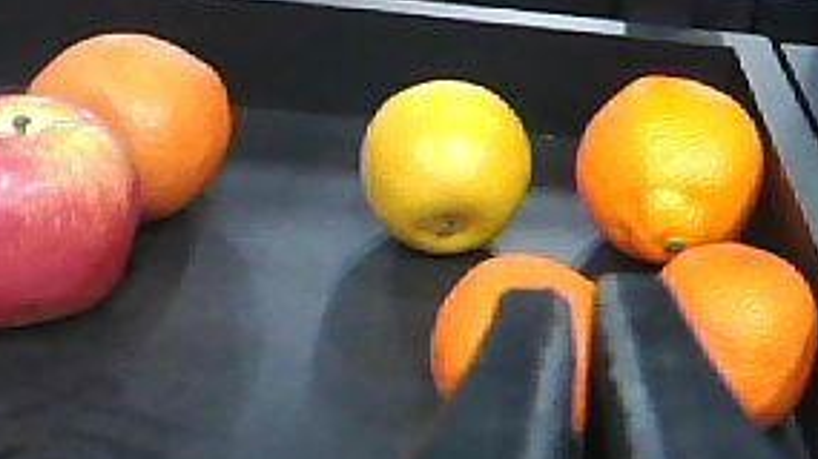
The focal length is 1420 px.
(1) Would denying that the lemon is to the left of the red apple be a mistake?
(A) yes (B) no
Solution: (B)
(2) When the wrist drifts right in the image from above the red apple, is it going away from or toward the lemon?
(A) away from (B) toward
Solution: (B)
